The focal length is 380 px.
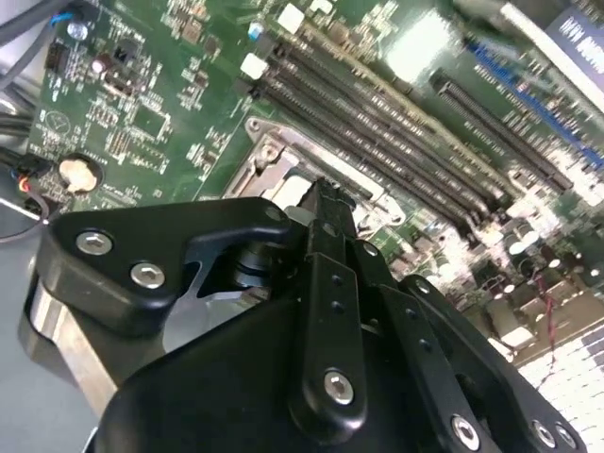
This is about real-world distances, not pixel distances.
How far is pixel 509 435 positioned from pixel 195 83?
175mm

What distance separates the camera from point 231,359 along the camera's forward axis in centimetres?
6.6

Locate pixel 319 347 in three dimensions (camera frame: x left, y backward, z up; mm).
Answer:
(-4, -69, -23)

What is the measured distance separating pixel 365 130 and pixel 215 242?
0.381ft

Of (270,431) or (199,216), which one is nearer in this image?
(270,431)

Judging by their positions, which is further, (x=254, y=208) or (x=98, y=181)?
(x=98, y=181)

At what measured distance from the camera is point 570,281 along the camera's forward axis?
219 millimetres

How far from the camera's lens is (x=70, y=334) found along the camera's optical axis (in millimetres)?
68

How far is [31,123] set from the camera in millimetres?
205

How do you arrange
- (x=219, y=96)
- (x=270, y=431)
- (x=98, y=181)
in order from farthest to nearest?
(x=98, y=181) > (x=219, y=96) > (x=270, y=431)

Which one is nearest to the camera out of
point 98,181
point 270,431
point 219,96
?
point 270,431

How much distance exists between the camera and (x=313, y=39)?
0.160 meters

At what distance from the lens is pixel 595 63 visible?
99mm

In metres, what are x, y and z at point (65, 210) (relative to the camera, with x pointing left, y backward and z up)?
(0.141, -0.224, 0.008)

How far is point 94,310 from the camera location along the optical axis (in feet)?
0.220

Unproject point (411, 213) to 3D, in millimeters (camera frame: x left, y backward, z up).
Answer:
(-62, -211, 6)

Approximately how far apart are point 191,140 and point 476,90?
140mm

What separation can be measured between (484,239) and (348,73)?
112 millimetres

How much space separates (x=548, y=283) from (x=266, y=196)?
6.88 inches

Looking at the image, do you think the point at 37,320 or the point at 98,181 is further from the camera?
the point at 98,181

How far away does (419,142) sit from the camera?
0.606 feet

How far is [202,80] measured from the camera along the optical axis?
0.571 feet

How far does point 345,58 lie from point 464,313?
0.186 metres
